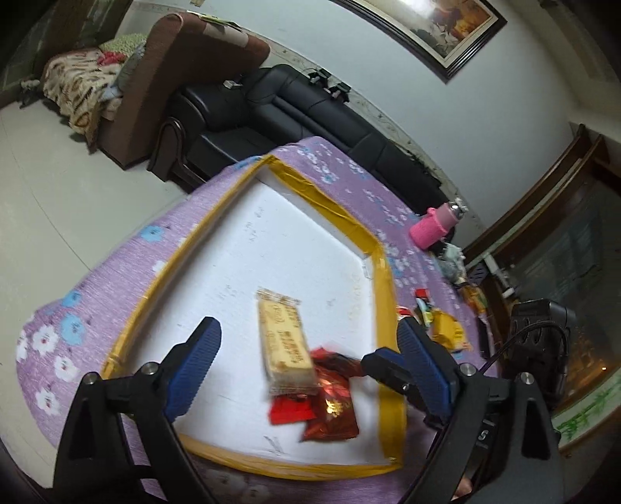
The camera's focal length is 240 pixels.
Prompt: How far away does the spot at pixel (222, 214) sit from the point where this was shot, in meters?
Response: 0.227 meters

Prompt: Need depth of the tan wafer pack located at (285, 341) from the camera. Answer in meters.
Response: 0.174 meters

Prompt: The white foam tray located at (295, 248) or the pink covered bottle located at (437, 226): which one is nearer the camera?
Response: The white foam tray

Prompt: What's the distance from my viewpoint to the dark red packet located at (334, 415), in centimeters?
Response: 14.0 centimeters

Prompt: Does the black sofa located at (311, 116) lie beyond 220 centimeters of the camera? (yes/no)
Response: No

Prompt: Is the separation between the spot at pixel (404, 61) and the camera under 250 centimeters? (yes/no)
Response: Yes

